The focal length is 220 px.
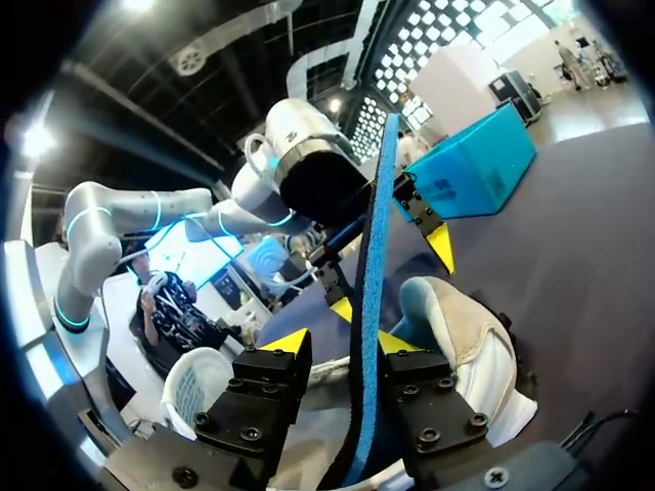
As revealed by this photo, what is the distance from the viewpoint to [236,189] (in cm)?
31.5

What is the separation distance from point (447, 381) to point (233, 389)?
8.2cm

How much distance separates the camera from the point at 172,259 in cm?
141.9

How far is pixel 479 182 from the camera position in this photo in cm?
30.0

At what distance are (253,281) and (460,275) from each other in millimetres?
4548

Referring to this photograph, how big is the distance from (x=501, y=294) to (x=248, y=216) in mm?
466

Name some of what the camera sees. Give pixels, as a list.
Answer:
- insole [368,298]

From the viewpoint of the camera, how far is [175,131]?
11.416ft

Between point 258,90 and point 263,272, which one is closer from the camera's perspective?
point 263,272

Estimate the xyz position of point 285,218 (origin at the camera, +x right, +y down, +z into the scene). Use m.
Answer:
(-0.101, -0.059, 0.369)

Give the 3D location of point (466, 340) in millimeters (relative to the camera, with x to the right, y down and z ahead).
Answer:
(53, 38, 75)

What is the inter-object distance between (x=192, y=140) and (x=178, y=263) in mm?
4912

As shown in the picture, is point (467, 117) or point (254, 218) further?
point (467, 117)

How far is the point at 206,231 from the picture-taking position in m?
0.52

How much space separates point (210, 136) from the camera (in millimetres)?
4558

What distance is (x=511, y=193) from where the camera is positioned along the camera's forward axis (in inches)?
12.20

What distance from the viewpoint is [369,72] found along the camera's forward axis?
5.25 m
